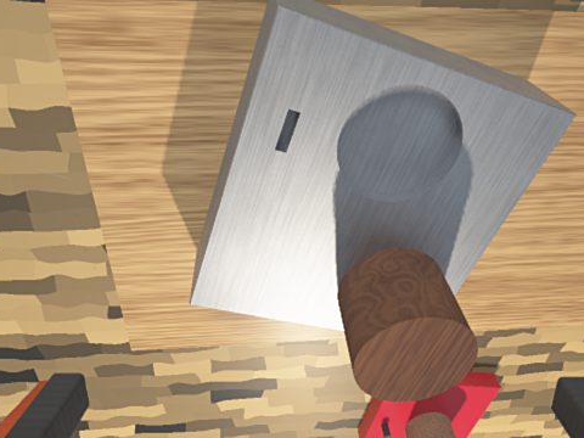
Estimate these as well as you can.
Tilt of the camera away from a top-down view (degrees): 34
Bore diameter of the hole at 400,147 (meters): 0.051
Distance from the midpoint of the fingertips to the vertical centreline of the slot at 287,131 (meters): 0.017
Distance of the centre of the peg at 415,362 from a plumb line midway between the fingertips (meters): 0.084
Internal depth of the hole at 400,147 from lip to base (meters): 0.007
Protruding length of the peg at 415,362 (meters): 0.044
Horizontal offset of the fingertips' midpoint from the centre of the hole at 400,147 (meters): 0.045
